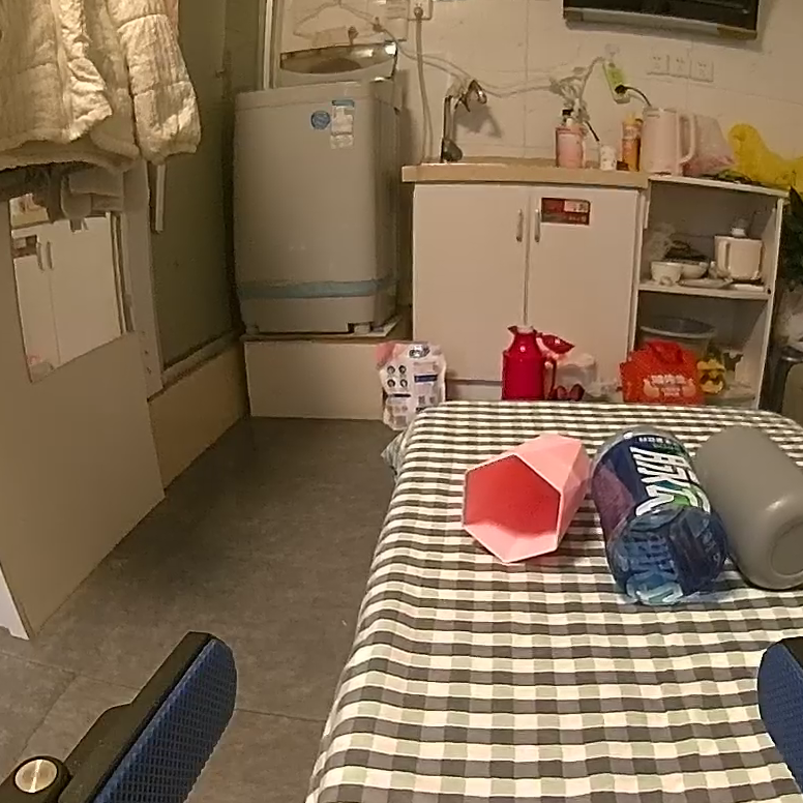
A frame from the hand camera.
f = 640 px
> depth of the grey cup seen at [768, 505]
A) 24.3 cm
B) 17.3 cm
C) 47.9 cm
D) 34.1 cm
D) 34.1 cm
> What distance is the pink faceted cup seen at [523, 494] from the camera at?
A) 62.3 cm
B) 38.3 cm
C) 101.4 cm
B) 38.3 cm
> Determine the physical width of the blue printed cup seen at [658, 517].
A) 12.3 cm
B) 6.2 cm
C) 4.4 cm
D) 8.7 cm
B) 6.2 cm
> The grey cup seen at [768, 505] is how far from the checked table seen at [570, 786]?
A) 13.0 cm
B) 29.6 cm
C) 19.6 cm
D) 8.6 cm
C) 19.6 cm
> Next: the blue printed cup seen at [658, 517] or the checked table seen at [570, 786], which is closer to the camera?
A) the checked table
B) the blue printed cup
A) the checked table
